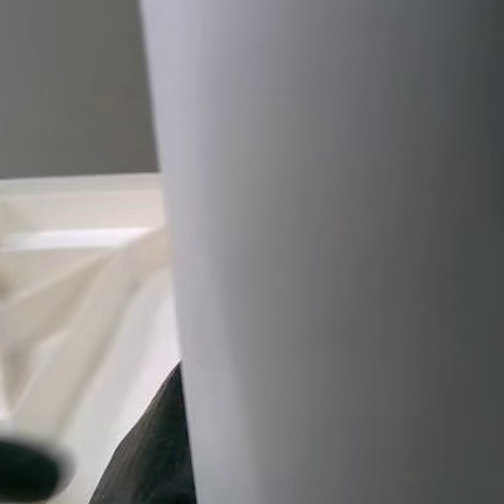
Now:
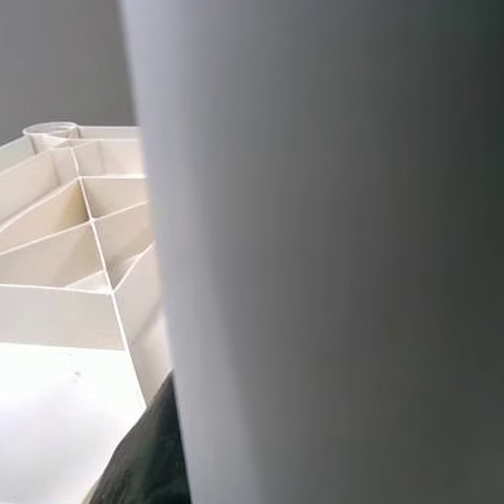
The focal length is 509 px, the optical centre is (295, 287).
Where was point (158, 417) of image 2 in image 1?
on the gripper
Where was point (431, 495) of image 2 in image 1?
out of view
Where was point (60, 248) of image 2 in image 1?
out of view
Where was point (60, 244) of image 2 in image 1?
out of view
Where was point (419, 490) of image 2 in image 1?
out of view
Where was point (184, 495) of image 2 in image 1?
on the gripper
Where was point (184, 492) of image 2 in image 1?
on the gripper
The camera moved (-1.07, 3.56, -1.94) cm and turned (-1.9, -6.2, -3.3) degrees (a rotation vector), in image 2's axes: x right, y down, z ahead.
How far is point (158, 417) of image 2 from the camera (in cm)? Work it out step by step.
In image 1: it moves with the camera, so can't triangulate
Depth by eye ~ 7.1 cm
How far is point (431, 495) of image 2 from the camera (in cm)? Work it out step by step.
In image 1: out of view, so can't triangulate
Depth by eye ~ 6.1 cm
